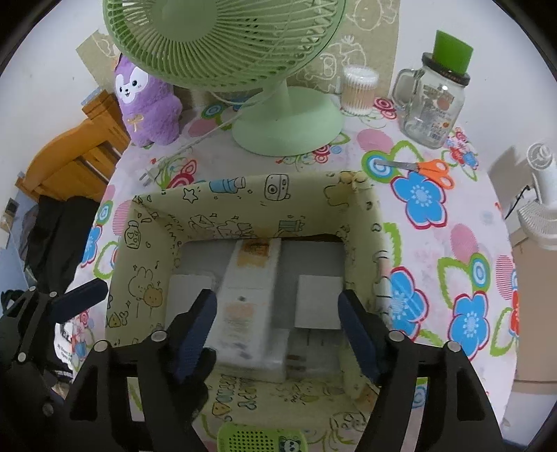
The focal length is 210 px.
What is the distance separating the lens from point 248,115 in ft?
0.945

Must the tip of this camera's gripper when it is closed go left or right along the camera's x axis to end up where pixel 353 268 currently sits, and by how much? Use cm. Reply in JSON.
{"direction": "right", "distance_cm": 5.5}

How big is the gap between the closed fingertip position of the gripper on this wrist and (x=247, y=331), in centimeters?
4.2

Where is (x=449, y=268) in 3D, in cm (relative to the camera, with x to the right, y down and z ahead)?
(19.9, 3.5, 18.6)

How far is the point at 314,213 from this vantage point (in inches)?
6.40

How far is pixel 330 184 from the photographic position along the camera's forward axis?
0.134 m

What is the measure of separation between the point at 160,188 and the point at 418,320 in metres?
0.380

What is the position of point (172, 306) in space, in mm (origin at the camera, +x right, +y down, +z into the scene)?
(-99, 65, 179)

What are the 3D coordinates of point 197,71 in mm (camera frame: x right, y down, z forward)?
(-68, -144, 135)

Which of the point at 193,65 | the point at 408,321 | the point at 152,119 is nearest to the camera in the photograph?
the point at 193,65

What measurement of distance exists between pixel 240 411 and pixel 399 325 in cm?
16.7

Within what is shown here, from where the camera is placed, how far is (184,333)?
0.074 meters

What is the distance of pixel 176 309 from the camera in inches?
6.97

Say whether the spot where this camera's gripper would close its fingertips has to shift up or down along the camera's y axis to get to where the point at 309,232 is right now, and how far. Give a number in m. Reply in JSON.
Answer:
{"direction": "up", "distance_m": 0.042}

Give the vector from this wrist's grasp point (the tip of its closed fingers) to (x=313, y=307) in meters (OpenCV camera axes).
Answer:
(0.029, 0.020, 0.038)

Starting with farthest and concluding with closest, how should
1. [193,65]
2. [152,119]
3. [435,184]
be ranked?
[152,119]
[435,184]
[193,65]

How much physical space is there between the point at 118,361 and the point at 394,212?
0.891 feet

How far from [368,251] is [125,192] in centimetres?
38.2

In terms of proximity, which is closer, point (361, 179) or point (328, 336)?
point (361, 179)

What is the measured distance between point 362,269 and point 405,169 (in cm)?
19.6

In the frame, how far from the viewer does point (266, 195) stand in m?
0.146

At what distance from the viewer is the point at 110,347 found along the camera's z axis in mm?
63

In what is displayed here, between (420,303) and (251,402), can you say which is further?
(420,303)

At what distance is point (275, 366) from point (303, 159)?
24.0 cm

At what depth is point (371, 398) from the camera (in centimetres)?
8.3

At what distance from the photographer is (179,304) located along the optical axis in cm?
17.9

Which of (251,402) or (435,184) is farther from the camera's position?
(435,184)
